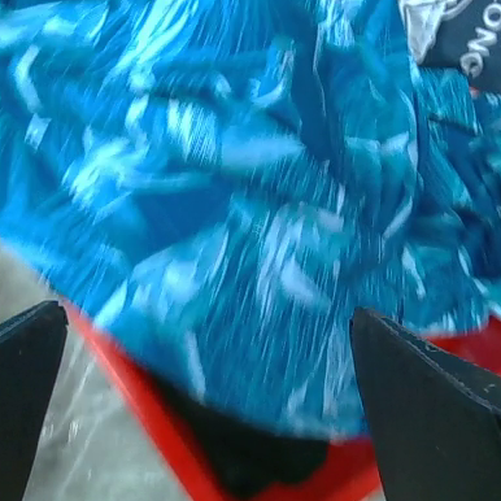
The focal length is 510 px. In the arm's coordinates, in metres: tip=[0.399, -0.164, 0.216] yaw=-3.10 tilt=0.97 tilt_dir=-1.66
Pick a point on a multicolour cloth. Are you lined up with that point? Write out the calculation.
Multicolour cloth: pixel (201, 130)
Going straight down, the gripper lands at: (183, 309)
Offset right in the image ~ 0.005 m
Offset up in the image ~ 0.078 m
Image right, in the arm's axes = (cos(yaw), sin(yaw)) = (cos(-3.10), sin(-3.10)) = (-0.999, -0.042)
Image up, in the arm's axes = (-sin(yaw), cos(yaw)) = (0.042, -0.999)
Move = offset right * image right + offset up * image up = 0.005 * (-0.999, -0.042) + 0.078 * (0.042, -0.999) = (-0.002, -0.078) m
Target = tip + move = (0.399, -0.164) + (-0.002, -0.078) = (0.397, -0.242) m
Distance to move = sqrt((-0.002)**2 + (-0.078)**2) = 0.078 m
Lined up (within 0.02 m)? 0.078 >= 0.02, so no
